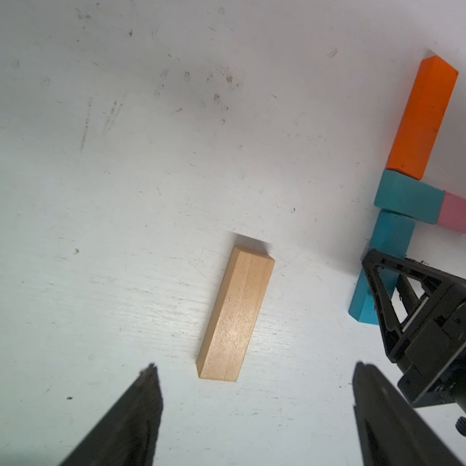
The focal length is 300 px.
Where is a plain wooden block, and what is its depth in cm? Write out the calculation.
Position in the image: (237, 313)
Opposite edges: (214, 304), (257, 318)
Apparent size = sqrt((257 - 214)**2 + (318 - 304)**2) = 45 px
Physical size ~ 3.2 cm
Depth = focal length * physical size / apparent size = 300 * 3.2 / 45 = 21.3 cm
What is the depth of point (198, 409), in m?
0.226
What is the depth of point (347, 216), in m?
0.244
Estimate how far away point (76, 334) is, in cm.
18.8
